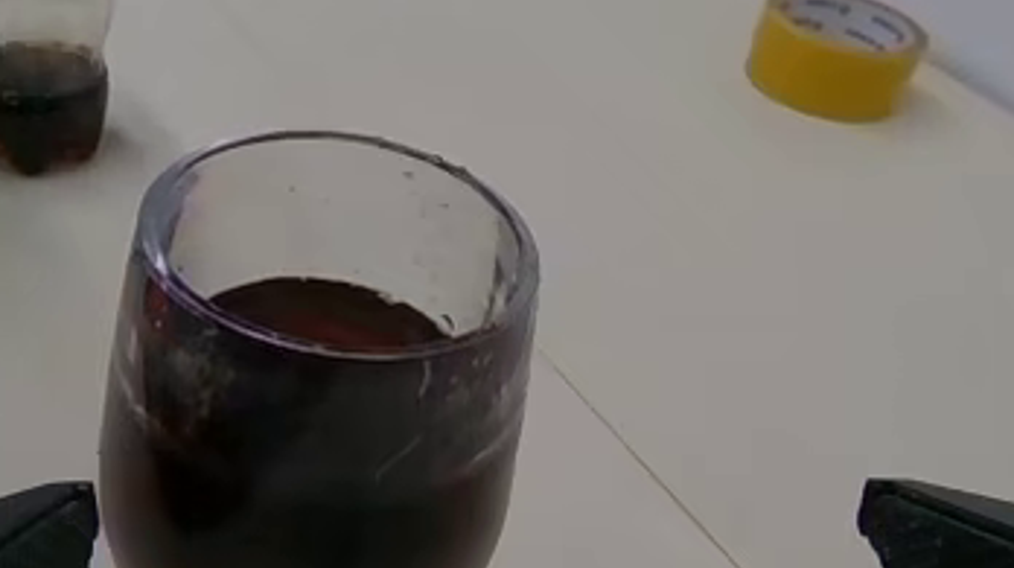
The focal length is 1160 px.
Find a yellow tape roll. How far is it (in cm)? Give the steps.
Pixel: (834, 56)
Opposite edges: (756, 29), (908, 79)
Size in the image = √((908 - 756)² + (79 - 29)²) = 160 px
True size ≈ 8.4 cm
Distance = focal length × true size / size in the image = 1160 × 8.4 / 160 = 60.9 cm
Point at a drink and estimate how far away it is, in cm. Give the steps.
Pixel: (24, 100)
Opposite edges: (27, 42), (27, 173)
Size in the image = 173 - 42 = 131 px
True size ≈ 5.1 cm
Distance = focal length × true size / size in the image = 1160 × 5.1 / 131 = 45.2 cm
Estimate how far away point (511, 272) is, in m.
0.173
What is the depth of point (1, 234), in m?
0.422
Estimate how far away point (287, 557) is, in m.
0.169
